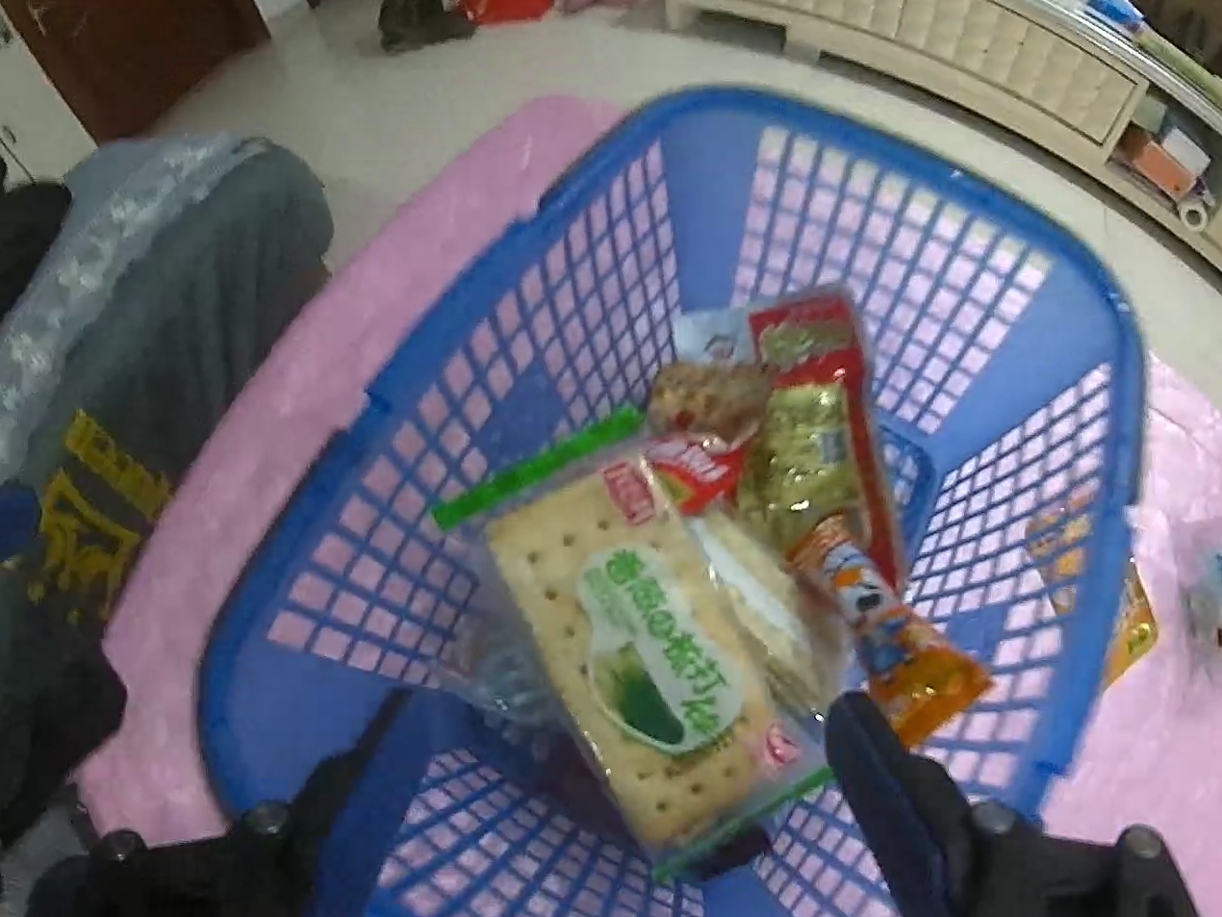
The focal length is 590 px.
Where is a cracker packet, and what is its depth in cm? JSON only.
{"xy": [596, 576], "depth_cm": 15.9}
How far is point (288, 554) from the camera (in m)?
0.11
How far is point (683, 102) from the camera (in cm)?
15.0
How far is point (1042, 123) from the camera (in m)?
0.80
